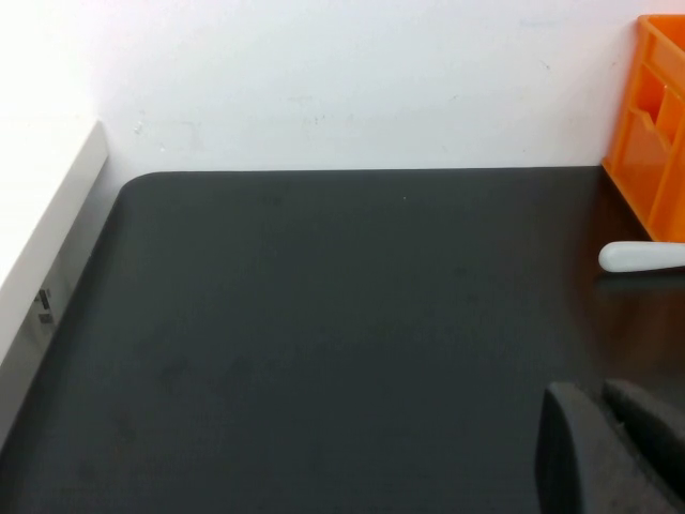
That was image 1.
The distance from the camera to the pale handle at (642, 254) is forty-five centimetres.
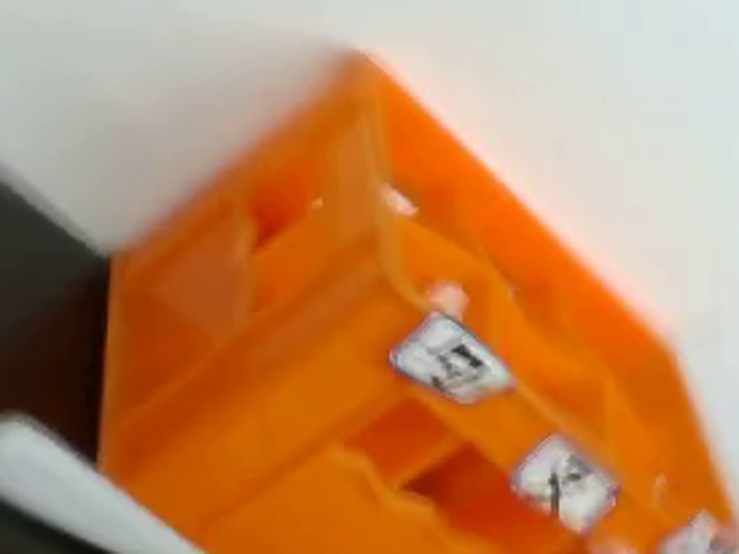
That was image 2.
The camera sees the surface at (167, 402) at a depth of fifty-one centimetres.
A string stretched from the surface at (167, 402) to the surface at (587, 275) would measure twenty centimetres.
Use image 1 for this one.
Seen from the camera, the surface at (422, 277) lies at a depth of forty-five centimetres.
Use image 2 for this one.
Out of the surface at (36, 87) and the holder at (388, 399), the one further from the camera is the surface at (36, 87).
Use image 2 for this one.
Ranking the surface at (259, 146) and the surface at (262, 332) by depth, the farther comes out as the surface at (259, 146).
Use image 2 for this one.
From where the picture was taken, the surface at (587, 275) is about sixty-four centimetres away.
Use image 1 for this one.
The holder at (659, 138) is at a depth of forty-seven centimetres.
